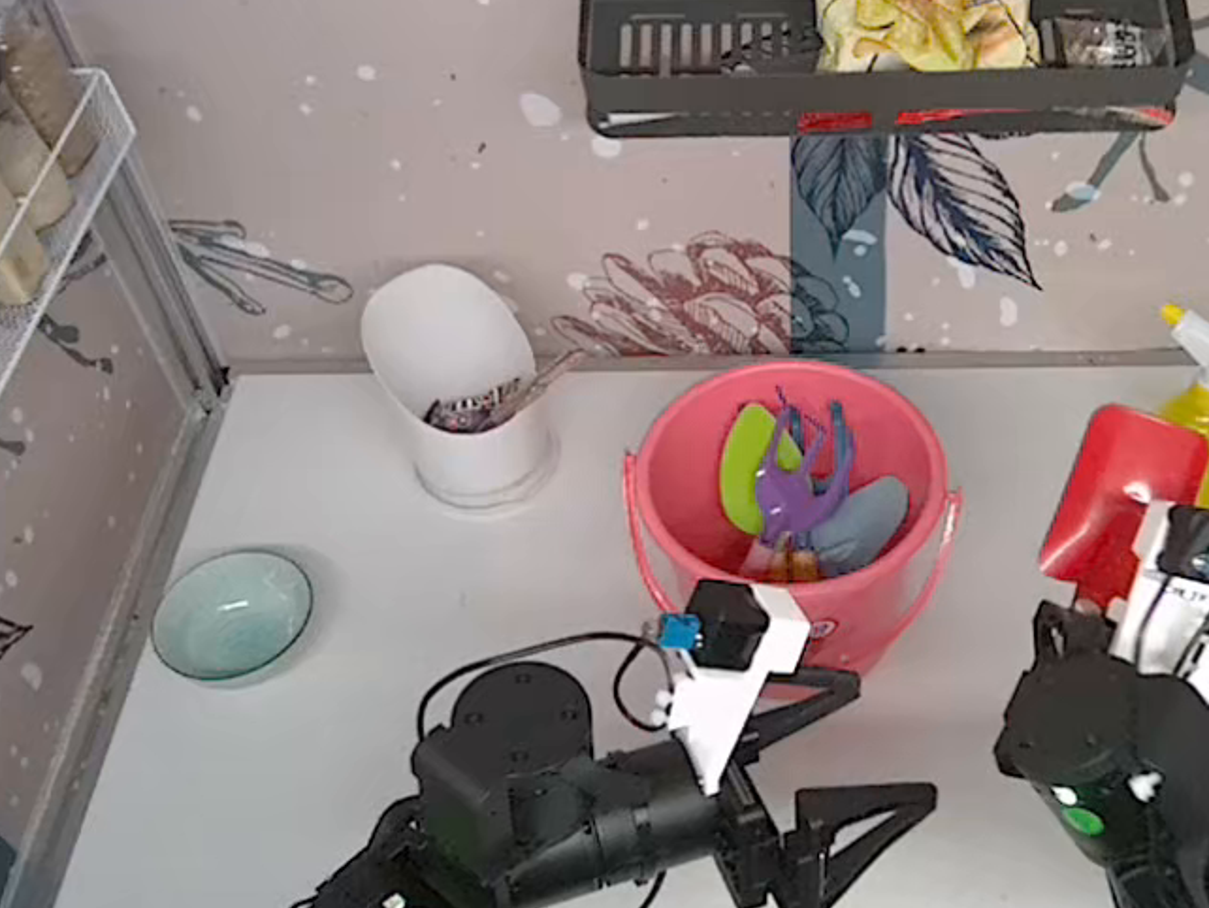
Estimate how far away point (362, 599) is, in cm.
108.1
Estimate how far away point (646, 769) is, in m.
0.629
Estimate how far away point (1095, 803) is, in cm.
48.8
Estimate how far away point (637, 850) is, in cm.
61.3
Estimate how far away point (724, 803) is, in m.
0.614
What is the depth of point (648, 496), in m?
0.912
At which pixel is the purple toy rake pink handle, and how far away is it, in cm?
(805, 473), 98.3 cm
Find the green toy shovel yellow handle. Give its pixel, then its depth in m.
(739, 462), 0.998 m
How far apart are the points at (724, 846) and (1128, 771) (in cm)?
22.7
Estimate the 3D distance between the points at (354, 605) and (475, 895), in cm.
54.3
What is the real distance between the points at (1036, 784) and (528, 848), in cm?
21.7
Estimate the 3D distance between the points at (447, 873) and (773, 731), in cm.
18.7
